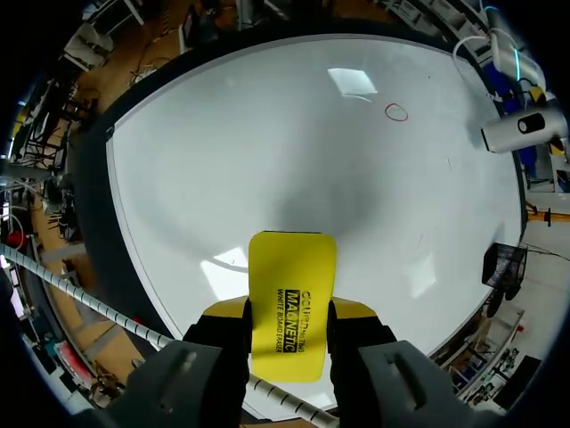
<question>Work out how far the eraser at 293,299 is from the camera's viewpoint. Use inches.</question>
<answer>3.7 in from the camera.</answer>
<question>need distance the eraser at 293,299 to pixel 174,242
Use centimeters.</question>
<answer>Close to 15.3 cm.</answer>
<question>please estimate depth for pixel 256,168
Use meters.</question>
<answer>Pixel 256,168 sits about 0.177 m away.</answer>
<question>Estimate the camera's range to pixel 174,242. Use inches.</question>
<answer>Around 6.9 in.</answer>
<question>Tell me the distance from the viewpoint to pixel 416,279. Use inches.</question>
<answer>Maybe 7.8 in.</answer>
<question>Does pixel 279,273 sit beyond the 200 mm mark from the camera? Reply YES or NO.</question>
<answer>NO.</answer>
